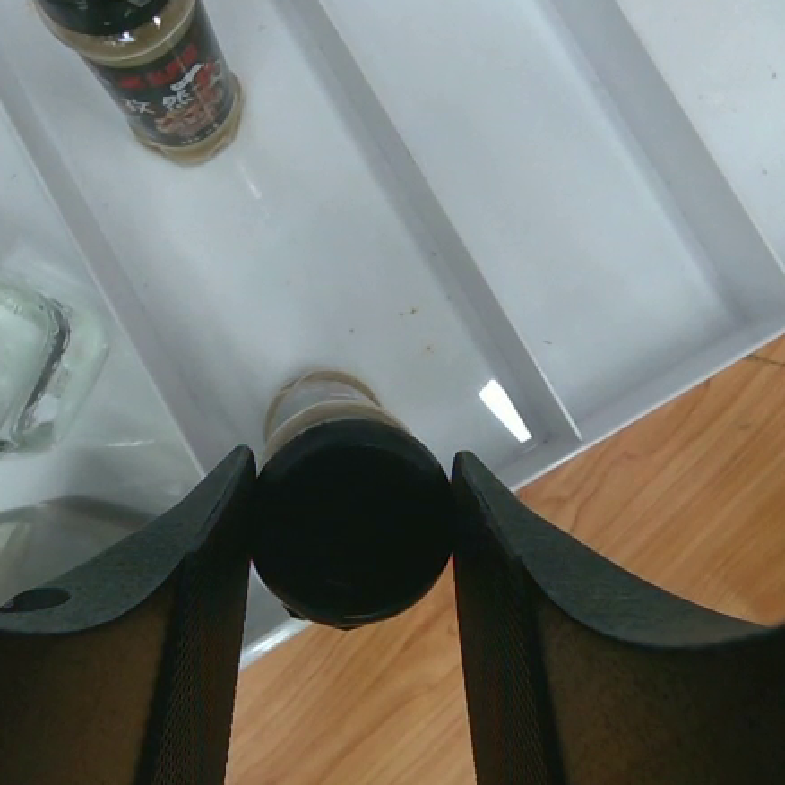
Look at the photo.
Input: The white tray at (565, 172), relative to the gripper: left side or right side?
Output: right
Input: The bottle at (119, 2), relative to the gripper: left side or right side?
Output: left
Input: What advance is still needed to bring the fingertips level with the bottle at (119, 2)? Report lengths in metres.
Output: 0.080 metres
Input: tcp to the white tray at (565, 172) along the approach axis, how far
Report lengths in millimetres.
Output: 131 millimetres
